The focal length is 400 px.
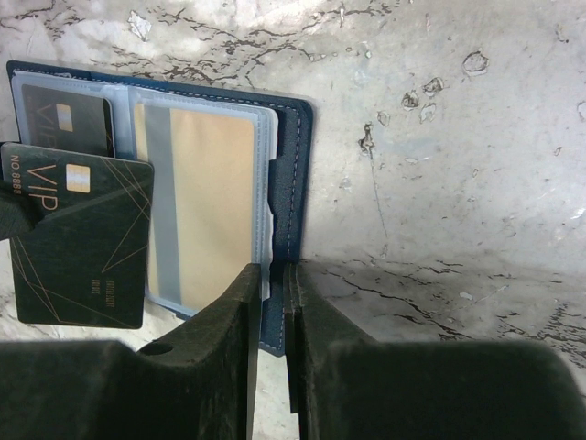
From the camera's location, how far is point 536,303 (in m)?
0.116

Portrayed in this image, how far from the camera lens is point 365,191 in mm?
130

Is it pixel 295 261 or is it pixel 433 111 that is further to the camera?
pixel 295 261

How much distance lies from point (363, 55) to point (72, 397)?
113mm

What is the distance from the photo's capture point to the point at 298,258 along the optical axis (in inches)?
5.89

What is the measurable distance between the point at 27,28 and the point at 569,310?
241mm

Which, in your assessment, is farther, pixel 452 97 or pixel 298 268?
pixel 298 268

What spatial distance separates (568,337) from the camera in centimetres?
11.5

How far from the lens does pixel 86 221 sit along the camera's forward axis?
162 mm

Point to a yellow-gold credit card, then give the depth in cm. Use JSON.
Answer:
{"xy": [204, 206], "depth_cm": 15.4}

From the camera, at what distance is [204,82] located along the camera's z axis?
0.145 metres

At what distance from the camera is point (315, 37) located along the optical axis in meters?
0.122

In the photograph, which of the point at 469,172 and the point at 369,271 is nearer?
the point at 469,172

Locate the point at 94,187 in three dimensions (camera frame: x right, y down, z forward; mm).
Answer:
(-79, -13, 158)

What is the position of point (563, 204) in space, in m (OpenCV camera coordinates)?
(0.072, -0.004, 0.105)

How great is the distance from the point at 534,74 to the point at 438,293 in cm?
6.9

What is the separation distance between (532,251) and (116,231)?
0.499ft

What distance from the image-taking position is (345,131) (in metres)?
0.126
